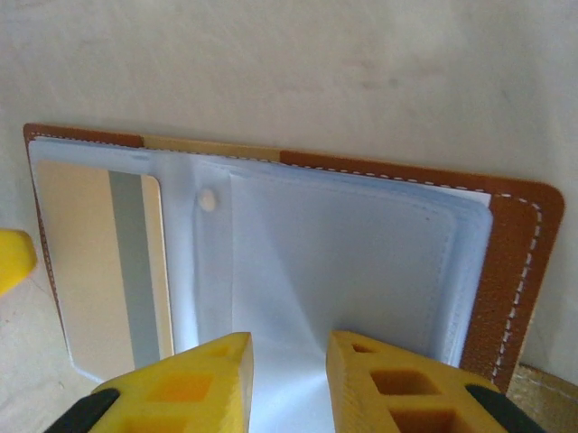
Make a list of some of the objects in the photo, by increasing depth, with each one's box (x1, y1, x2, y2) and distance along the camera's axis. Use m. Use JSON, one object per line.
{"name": "brown leather wallet", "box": [23, 124, 564, 391], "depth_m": 0.069}
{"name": "beige plastic card", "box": [35, 161, 173, 380], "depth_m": 0.123}

